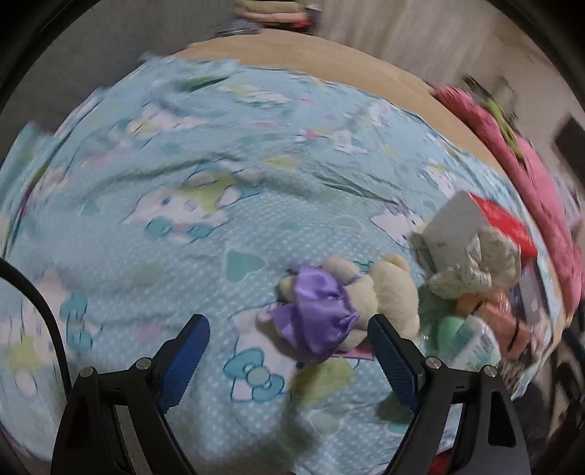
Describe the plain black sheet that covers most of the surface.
The sheet covering most of the surface isn't plain black; it is pale blue with a printed pattern.
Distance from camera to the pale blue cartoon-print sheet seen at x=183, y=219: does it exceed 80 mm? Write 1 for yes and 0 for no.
1
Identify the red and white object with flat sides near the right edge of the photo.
It looks like a box.
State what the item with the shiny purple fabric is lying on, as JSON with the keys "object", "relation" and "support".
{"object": "item with shiny purple fabric", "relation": "on", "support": "patterned pale blue sheet"}
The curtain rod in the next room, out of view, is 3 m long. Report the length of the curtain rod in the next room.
3 m
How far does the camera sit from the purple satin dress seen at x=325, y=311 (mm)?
Around 129 mm
